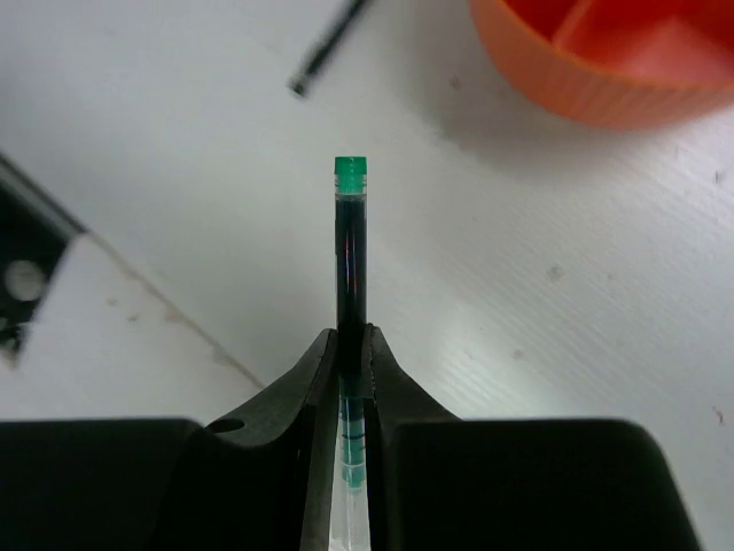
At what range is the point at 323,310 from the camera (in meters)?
0.265

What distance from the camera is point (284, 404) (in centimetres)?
8.4

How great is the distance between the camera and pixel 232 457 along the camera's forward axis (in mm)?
39

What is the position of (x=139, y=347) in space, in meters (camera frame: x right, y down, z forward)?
(-0.155, 0.046, 0.303)

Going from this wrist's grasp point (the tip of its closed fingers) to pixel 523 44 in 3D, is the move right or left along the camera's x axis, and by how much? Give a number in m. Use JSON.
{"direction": "right", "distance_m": 0.055}

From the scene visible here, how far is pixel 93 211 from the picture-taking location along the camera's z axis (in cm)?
30.1

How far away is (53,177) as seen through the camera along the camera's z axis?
30.7 cm

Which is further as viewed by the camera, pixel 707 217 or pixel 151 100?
pixel 151 100

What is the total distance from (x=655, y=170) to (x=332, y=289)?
0.573 feet

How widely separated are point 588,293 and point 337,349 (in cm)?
16.1

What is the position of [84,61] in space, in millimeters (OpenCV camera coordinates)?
(-185, -141, 290)

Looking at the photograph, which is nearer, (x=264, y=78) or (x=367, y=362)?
(x=367, y=362)

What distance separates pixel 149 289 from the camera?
296 mm

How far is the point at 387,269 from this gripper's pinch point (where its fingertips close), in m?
0.107

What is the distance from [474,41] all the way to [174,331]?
0.246 meters

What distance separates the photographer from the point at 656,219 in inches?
8.47

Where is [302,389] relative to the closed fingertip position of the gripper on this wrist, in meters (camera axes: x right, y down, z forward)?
(-0.008, 0.003, -0.057)

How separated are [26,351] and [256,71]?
267 mm

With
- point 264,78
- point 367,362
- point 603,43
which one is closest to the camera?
point 367,362

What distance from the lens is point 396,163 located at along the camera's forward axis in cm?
24.5

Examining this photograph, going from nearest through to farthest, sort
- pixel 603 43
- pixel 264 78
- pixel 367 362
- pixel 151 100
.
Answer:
pixel 367 362, pixel 603 43, pixel 264 78, pixel 151 100

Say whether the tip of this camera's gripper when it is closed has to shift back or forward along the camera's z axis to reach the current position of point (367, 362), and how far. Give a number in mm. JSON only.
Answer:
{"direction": "back", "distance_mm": 40}

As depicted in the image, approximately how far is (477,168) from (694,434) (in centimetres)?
17.1

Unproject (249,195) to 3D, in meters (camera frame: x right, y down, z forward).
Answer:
(-0.071, -0.049, 0.270)

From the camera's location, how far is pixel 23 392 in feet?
1.103

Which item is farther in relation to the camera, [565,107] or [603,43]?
[603,43]

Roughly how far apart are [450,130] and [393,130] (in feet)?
0.098
